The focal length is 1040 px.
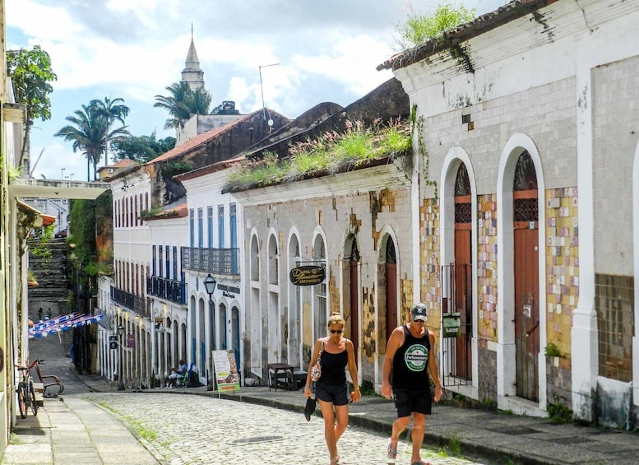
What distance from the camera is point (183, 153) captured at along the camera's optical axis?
38844mm

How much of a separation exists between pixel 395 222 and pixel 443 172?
7.67 ft

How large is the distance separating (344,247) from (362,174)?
201 centimetres

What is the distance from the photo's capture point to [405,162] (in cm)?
1496

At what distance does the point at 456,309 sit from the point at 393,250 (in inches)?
126

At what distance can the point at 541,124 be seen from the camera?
11.2 meters

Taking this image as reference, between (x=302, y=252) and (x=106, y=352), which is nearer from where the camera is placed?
(x=302, y=252)

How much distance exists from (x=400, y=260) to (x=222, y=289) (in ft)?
45.5

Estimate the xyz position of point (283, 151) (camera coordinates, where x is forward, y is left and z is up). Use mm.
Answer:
(26594, 927, 2085)

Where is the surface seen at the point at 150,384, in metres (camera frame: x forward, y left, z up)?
(40.31, 6.58, -5.91)

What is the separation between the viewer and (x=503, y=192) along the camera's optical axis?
39.7ft

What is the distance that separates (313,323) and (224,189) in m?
6.35

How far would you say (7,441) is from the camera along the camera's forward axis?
1127 centimetres

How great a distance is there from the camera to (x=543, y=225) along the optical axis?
1126 cm

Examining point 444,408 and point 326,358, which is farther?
point 444,408

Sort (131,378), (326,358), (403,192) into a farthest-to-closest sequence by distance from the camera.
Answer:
(131,378)
(403,192)
(326,358)

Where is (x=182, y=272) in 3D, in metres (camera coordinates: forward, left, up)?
(35.62, 4.71, -1.38)

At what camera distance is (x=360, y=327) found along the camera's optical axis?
58.7 feet

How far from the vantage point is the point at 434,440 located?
1026 cm

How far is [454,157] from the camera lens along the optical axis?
13438mm

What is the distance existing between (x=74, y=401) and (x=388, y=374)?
15.7 meters

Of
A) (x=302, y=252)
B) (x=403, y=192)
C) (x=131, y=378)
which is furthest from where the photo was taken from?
(x=131, y=378)
